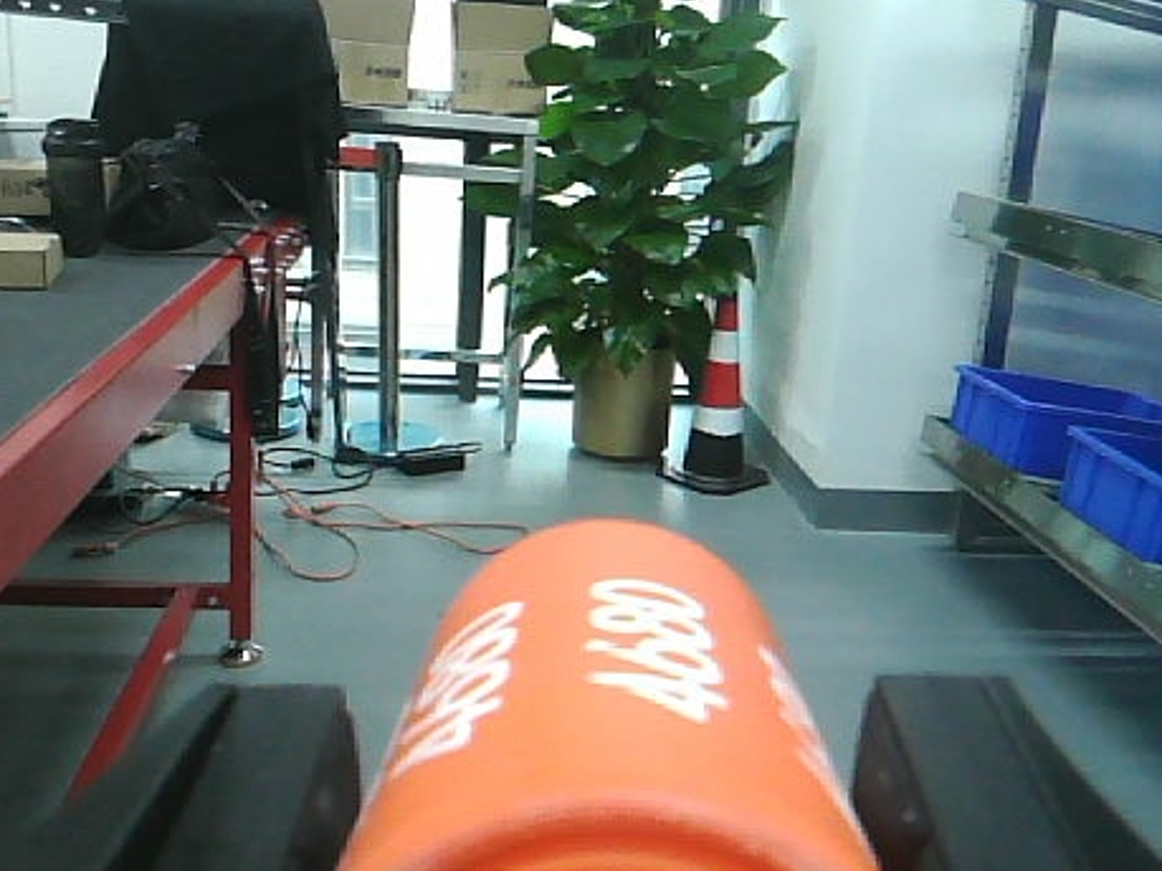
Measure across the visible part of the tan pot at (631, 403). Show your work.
Actual span: about 25.2 cm
Edge pixels: (576, 397), (669, 408)
Apparent span = sqrt((669 - 576)^2 + (408 - 397)^2) = 94 px
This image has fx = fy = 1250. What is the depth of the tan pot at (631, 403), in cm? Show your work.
Depth = focal length * actual span / apparent span = 1250 * 25.2 / 94 = 335.1 cm
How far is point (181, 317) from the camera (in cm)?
165.5
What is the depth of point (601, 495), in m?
3.123
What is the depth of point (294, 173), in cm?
250.0
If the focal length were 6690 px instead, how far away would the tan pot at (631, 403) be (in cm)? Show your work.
Depth = focal length * actual span / apparent span = 6690 * 25.2 / 94 = 1793.5 cm
